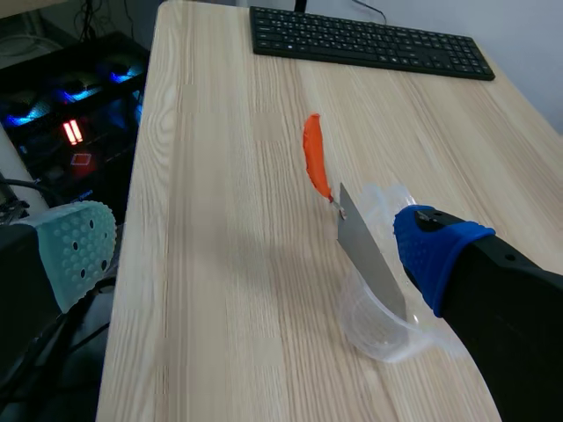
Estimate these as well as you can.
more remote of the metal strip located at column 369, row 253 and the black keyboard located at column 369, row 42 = black keyboard
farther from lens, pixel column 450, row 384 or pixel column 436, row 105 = pixel column 436, row 105
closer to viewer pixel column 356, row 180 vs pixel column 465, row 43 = pixel column 356, row 180
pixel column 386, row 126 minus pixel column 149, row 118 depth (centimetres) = 6.7
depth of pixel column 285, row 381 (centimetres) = 24.0
